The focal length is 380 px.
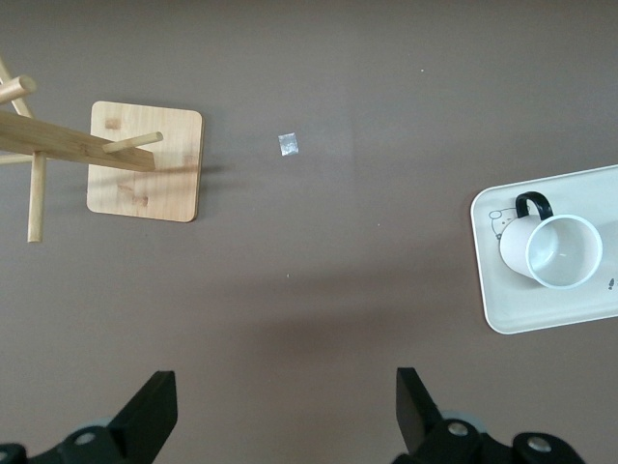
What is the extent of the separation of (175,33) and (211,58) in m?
0.062

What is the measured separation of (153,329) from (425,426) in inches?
20.88

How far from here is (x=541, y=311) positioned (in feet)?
1.786

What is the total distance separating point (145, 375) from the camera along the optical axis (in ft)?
1.853

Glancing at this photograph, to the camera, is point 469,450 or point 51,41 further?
point 51,41

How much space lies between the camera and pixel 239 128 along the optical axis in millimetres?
533

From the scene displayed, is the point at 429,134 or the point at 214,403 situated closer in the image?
the point at 429,134

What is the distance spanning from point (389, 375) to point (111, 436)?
50.6cm

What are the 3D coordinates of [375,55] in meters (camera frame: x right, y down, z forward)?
(0.088, -0.252, 0.520)

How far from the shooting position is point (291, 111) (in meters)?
0.530

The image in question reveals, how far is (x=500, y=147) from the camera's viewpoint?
52.8 centimetres

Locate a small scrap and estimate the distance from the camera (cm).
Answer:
(288,145), 53.4 cm

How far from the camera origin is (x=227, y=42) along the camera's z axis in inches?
20.59

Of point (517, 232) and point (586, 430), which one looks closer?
point (517, 232)

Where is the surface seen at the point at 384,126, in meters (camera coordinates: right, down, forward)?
(0.103, -0.156, 0.529)

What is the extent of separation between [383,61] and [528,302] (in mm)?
404

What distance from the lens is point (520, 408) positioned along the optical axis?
557mm

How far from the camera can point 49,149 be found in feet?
1.072
